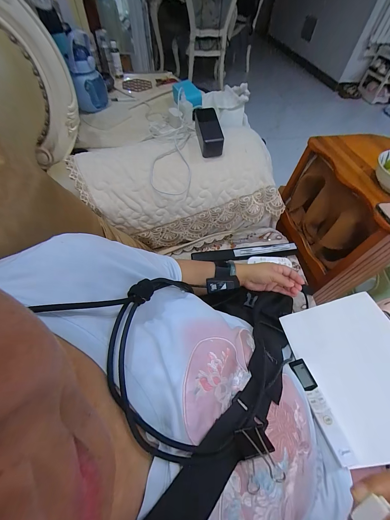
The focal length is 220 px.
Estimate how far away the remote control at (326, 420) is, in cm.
36.0
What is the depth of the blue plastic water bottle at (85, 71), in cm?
77.4
